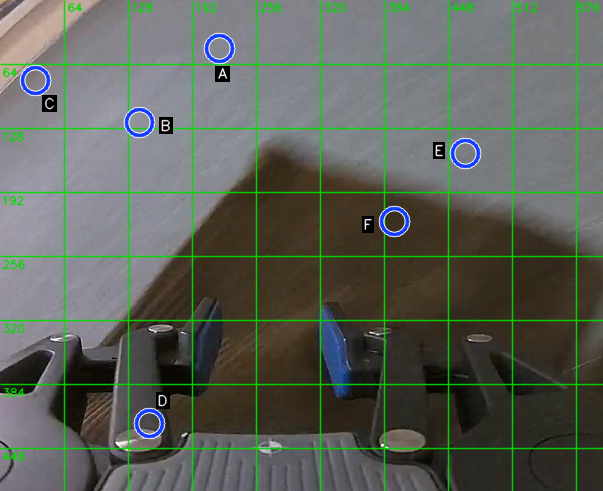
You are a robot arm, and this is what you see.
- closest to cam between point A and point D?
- point D
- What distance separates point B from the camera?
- 47.0 cm
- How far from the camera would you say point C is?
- 82.5 cm
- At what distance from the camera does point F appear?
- 24.6 cm
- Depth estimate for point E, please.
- 26.9 cm
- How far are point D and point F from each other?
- 20.1 cm
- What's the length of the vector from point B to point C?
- 59.0 cm
